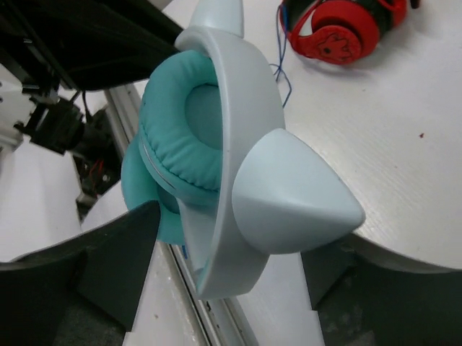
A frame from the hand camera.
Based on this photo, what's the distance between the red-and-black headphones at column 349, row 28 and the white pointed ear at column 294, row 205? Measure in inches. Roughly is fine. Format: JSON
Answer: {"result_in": 12}
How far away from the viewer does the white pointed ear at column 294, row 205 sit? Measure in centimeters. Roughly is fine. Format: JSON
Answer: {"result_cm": 9}
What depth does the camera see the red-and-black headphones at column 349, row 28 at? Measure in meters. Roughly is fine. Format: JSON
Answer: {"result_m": 0.32}
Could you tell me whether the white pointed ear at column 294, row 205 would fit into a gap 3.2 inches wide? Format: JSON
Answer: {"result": true}
